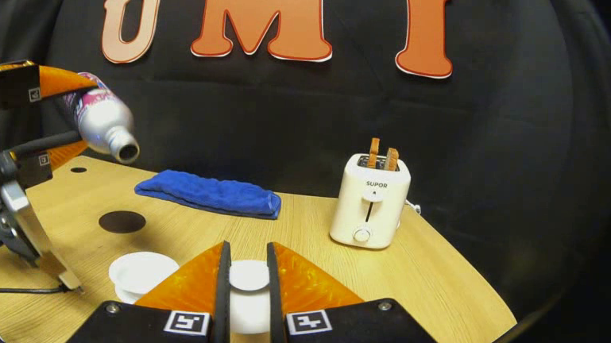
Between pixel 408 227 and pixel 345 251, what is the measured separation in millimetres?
187

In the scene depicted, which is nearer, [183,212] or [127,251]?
[127,251]

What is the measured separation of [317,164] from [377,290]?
1.266 feet

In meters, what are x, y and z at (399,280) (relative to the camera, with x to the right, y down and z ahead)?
(0.160, 0.201, 0.357)

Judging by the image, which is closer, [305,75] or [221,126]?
[305,75]

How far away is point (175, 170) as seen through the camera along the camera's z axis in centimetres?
67.8

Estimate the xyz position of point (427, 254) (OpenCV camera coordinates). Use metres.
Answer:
(0.244, 0.187, 0.429)

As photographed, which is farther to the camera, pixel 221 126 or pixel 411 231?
pixel 221 126

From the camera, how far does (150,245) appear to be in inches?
14.16

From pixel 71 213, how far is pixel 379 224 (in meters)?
0.602

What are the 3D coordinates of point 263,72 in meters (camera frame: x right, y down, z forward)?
(-0.094, -0.268, 0.557)

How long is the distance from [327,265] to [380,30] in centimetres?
54.8

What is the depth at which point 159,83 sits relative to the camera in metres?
0.585

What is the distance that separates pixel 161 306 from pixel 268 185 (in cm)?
60.3

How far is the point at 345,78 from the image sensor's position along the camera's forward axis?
537mm

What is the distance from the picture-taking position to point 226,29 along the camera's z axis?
1.722ft

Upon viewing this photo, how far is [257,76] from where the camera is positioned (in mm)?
563

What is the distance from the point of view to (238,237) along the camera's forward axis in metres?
0.460

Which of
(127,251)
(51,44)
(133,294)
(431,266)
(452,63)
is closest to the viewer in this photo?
(133,294)

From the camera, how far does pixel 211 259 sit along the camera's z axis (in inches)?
4.91

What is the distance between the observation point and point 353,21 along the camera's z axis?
476mm

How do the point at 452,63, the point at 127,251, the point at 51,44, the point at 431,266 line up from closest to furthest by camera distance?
the point at 127,251 → the point at 431,266 → the point at 452,63 → the point at 51,44

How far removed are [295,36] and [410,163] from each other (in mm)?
442
